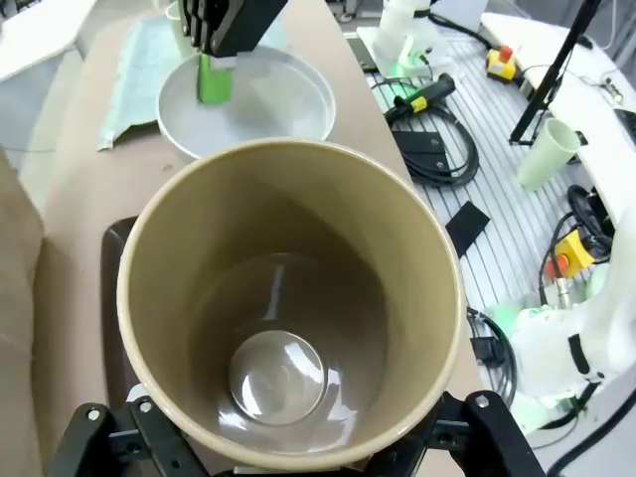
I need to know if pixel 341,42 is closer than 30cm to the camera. No
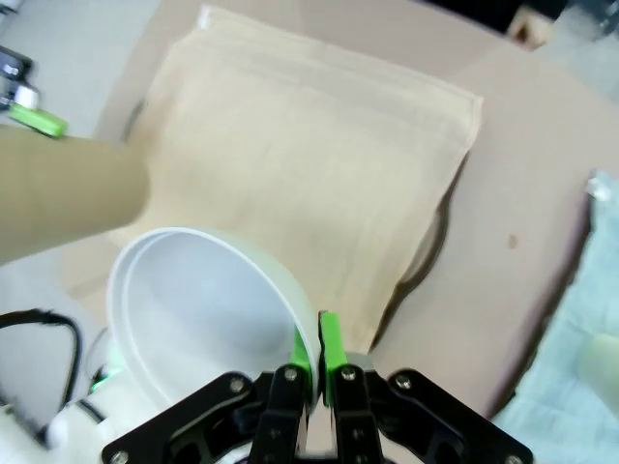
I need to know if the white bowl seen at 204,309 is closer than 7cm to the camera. No
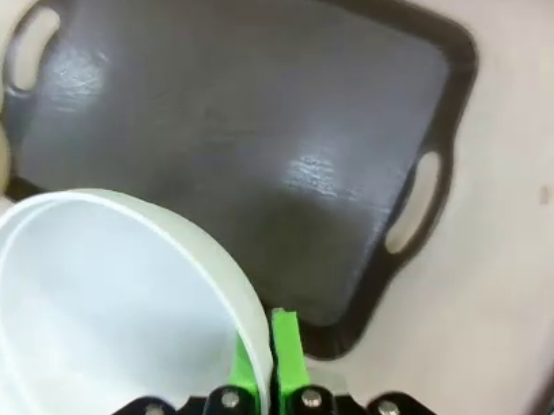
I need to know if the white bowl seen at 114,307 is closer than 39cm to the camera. Yes
